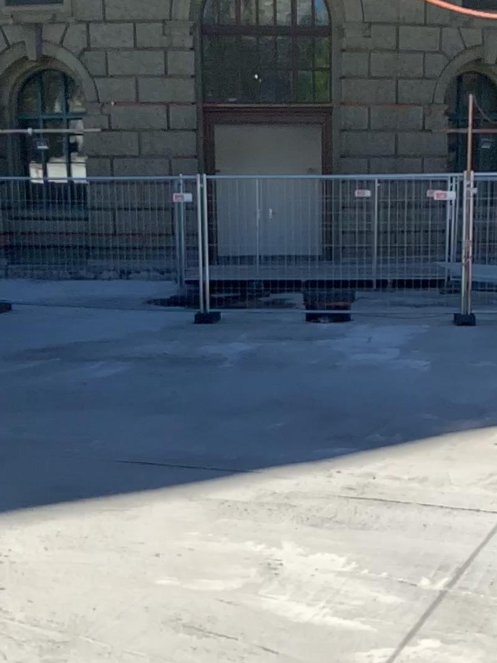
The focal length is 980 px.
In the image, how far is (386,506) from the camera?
4685 millimetres

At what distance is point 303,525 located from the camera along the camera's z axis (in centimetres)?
445

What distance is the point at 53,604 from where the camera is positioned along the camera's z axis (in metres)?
3.62

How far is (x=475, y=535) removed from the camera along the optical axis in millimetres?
4243

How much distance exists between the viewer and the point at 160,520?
4521mm

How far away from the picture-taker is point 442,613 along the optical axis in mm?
3463

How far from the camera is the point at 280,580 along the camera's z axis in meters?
3.82
